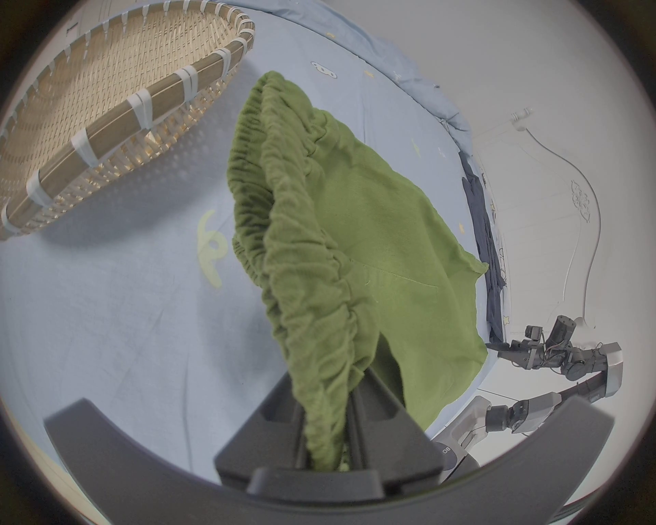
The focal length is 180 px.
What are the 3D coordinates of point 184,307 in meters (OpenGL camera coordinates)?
(-0.092, -0.029, -0.092)

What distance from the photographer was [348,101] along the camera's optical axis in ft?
0.723

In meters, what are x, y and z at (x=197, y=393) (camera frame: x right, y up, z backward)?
(-0.087, -0.088, -0.084)

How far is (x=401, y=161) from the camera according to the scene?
262 millimetres

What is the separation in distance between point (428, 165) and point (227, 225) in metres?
0.411

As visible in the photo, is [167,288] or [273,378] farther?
[273,378]

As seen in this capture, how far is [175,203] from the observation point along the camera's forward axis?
0.315 feet

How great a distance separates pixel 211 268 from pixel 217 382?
0.258 feet

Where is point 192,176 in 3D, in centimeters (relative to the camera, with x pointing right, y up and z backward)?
(-10.0, 6.4, -10.4)

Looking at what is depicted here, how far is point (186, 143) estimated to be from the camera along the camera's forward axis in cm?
10.1

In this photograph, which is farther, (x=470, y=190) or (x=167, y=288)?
(x=470, y=190)

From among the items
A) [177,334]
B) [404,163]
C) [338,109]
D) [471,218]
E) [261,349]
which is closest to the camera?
[177,334]

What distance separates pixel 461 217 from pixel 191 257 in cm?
55.0

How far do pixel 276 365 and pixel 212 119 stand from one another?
0.704ft

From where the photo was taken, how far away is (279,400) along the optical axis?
0.055m

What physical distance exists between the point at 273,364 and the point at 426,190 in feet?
1.177

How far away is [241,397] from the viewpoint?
0.325 ft

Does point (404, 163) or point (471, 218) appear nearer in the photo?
point (404, 163)

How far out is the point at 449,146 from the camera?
52.2 cm

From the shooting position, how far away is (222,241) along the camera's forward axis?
0.368ft

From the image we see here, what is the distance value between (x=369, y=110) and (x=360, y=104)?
0.74 inches

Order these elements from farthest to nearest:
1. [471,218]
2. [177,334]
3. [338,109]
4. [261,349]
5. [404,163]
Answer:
[471,218] > [404,163] > [338,109] > [261,349] > [177,334]

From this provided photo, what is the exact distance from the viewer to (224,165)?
115 mm
